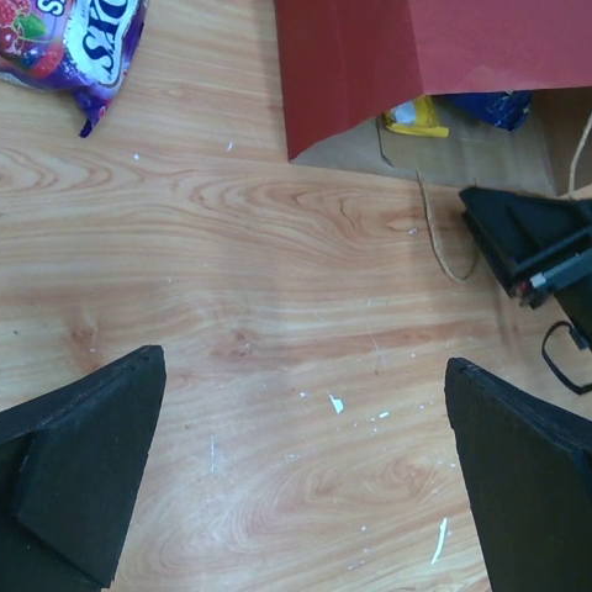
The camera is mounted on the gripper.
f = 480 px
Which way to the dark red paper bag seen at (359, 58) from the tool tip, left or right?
Right.
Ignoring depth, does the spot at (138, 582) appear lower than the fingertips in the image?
Yes.
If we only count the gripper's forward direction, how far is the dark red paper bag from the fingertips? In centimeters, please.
Approximately 21.4 cm.
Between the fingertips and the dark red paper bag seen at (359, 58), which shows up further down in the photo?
The fingertips.
